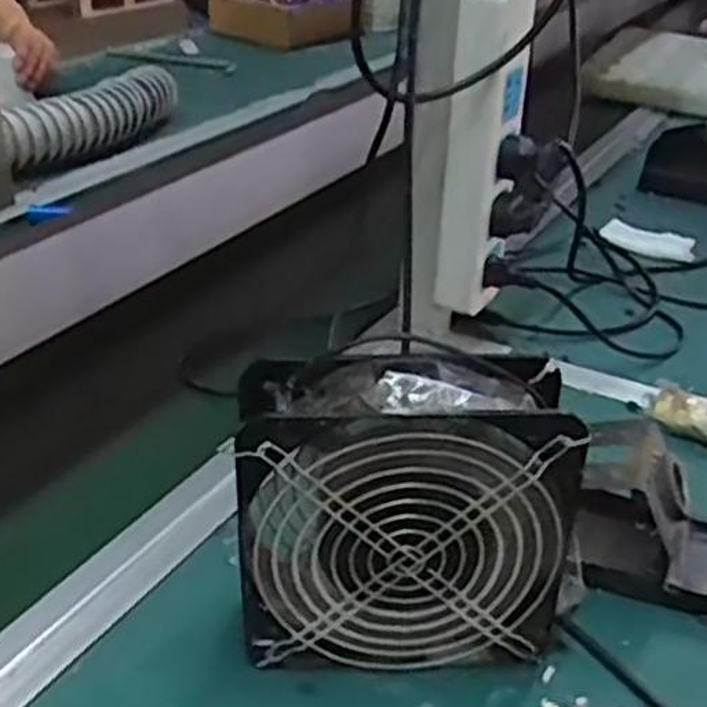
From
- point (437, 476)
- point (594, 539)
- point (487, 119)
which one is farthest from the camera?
point (487, 119)

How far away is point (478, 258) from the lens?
683 mm

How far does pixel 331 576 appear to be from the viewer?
0.419 metres

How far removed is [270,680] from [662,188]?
818 mm

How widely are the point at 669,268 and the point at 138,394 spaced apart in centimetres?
50.3

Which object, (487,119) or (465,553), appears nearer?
(465,553)

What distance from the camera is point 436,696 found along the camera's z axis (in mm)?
439

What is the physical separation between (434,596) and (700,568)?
174mm

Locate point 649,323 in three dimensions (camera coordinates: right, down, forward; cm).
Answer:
(25.0, -2.5, 79.0)

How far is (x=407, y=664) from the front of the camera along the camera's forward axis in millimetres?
445

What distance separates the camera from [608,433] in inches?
20.60

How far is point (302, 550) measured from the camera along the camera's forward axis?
0.411 metres

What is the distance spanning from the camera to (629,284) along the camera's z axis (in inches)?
33.31

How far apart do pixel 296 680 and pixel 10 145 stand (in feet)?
2.402

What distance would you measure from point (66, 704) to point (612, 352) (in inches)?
18.22

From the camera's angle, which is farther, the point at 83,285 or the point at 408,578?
the point at 83,285

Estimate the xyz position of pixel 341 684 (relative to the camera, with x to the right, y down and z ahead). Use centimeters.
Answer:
(-0.6, 16.0, 44.1)

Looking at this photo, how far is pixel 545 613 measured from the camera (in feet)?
1.459

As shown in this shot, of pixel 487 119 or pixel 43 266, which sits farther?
pixel 43 266

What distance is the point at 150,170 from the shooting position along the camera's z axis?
1094 mm

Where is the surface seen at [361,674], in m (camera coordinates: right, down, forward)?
(0.004, 0.156, 0.444)

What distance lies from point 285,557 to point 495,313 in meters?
0.385

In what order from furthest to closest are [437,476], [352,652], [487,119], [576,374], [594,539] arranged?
1. [576,374]
2. [487,119]
3. [594,539]
4. [352,652]
5. [437,476]
